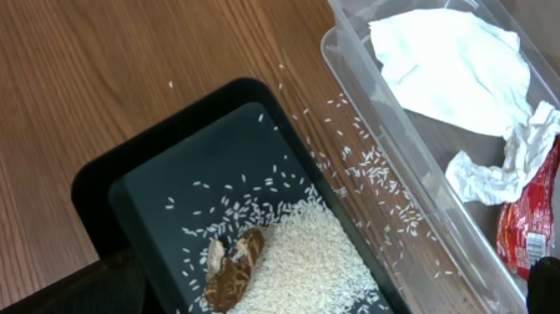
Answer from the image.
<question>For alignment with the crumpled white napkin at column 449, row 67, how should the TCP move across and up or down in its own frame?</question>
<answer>Right: 10.7 centimetres and down: 4.5 centimetres.</answer>
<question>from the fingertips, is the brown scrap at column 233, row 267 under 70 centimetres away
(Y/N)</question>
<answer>Y.</answer>
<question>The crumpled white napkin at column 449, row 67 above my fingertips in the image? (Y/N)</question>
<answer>Y.</answer>
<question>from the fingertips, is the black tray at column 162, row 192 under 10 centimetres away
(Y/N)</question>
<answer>N.</answer>
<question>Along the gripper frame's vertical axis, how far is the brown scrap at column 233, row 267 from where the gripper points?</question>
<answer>Down: 18.0 centimetres.</answer>
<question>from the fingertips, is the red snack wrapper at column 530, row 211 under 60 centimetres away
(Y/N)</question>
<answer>Y.</answer>
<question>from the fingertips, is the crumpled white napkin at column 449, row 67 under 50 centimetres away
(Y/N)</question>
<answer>Y.</answer>
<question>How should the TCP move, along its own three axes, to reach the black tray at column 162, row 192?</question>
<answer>Left: 16.2 centimetres, down: 14.2 centimetres and forward: 23.8 centimetres.</answer>
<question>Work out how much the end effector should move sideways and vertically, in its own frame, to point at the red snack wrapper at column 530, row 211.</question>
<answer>Right: 17.2 centimetres and down: 15.0 centimetres.</answer>
